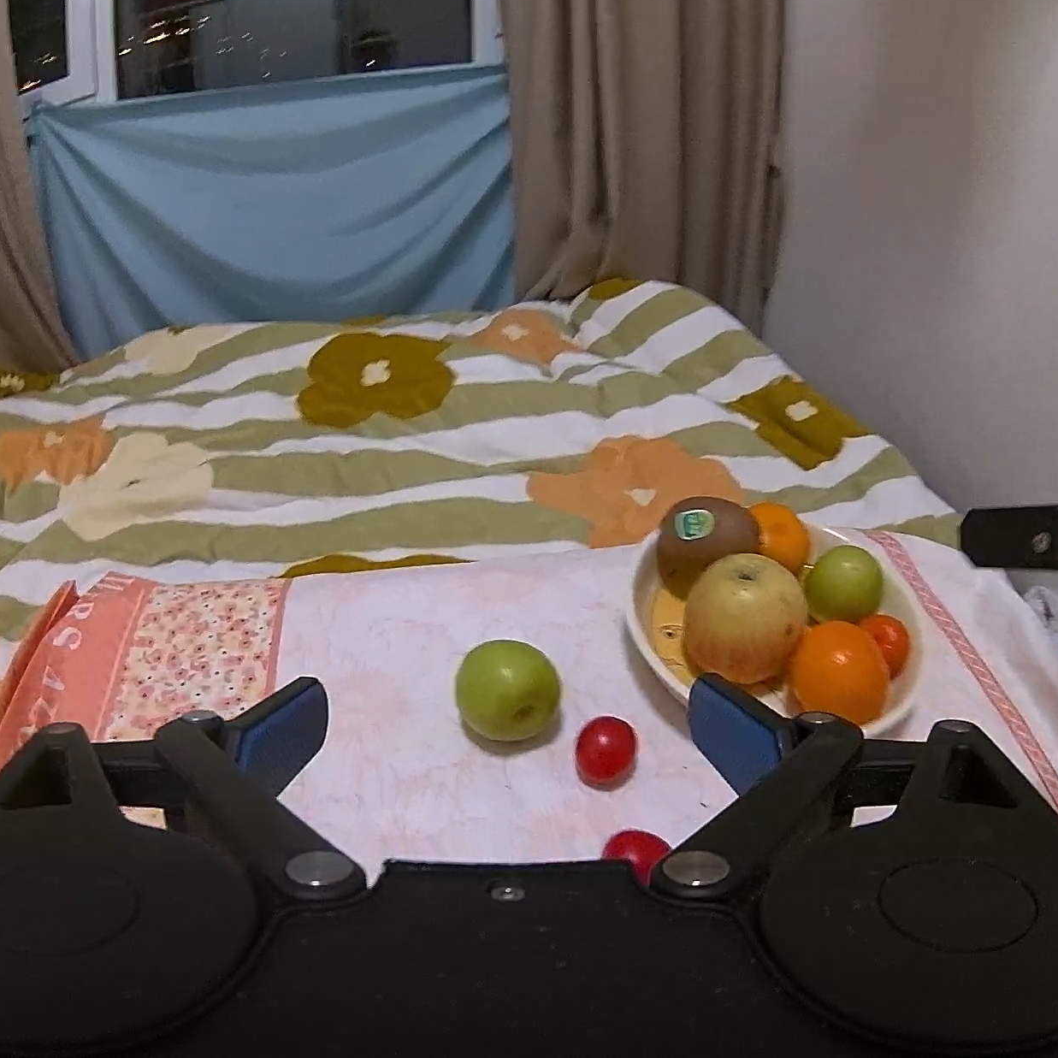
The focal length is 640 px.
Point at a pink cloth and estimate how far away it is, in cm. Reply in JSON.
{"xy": [382, 631], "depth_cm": 38.9}
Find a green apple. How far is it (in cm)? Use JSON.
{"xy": [844, 584], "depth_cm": 35.3}
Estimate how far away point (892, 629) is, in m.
0.33
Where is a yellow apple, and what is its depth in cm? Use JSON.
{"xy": [746, 618], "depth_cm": 31.8}
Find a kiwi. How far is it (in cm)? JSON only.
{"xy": [707, 533], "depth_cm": 37.0}
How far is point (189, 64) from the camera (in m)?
1.03
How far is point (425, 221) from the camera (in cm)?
138.2
